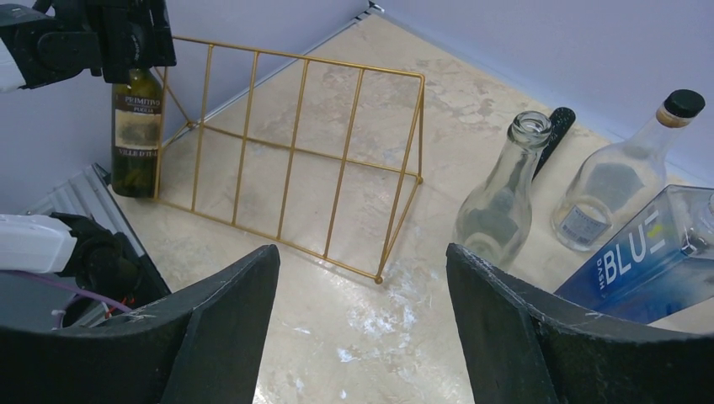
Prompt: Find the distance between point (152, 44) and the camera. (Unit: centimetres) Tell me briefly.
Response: The distance from the camera to point (152, 44) is 50.2 centimetres.

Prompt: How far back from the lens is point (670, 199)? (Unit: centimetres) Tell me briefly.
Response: Along the camera's viewing axis, point (670, 199) is 26.3 centimetres out.

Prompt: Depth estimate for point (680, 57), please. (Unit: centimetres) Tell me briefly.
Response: The depth of point (680, 57) is 50.2 centimetres.

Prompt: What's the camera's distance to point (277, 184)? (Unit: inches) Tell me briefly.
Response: The z-distance from the camera to point (277, 184) is 25.7 inches.

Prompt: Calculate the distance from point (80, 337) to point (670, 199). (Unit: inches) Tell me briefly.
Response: Between point (80, 337) and point (670, 199), the distance is 13.4 inches.

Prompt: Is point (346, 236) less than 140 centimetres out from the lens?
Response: Yep.

